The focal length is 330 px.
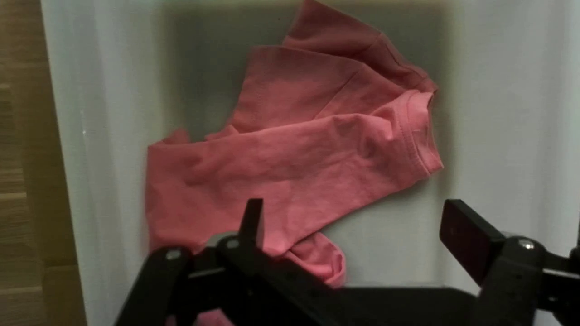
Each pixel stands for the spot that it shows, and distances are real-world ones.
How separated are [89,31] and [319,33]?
14.2 centimetres

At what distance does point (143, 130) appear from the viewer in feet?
0.720

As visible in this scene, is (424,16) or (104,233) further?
(424,16)

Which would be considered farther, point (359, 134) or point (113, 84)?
point (359, 134)

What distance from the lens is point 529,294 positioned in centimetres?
8.4

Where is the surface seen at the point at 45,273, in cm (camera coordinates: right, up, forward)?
(-20.7, -9.2, 28.0)

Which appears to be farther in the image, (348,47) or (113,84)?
(348,47)

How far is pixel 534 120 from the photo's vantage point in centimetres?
18.8

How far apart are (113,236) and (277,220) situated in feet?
0.368

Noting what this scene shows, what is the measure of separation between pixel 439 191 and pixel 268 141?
0.147 meters

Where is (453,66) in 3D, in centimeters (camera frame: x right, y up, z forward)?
(12.3, 7.4, 25.2)

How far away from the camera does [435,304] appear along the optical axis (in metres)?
0.089

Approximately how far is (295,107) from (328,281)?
13.9 cm

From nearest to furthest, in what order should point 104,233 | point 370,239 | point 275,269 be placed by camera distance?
point 275,269, point 104,233, point 370,239

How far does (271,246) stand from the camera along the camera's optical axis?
253 mm

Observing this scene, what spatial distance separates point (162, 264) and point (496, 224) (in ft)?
0.703

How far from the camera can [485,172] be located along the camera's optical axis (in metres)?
0.228

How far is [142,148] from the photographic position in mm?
216

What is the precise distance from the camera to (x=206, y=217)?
0.756 feet

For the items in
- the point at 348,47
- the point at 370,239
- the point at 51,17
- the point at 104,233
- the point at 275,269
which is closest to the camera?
the point at 275,269

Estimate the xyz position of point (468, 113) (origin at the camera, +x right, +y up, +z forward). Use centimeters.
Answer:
(13.0, 3.8, 24.5)

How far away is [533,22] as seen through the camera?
18.7cm

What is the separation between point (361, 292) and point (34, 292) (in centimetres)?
31.9
